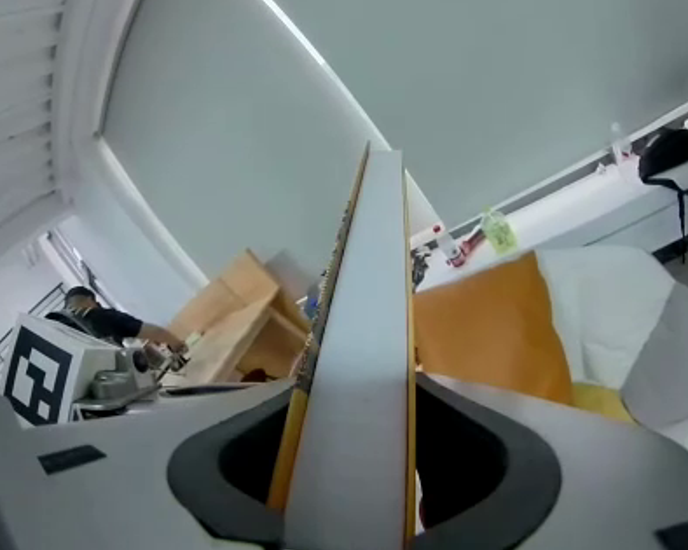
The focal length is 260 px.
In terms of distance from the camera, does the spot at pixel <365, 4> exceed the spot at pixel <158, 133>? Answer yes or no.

No

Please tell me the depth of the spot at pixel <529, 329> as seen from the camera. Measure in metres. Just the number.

0.514

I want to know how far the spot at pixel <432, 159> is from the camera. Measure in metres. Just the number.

0.948

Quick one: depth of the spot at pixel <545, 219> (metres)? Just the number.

0.758

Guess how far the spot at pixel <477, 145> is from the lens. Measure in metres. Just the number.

0.846

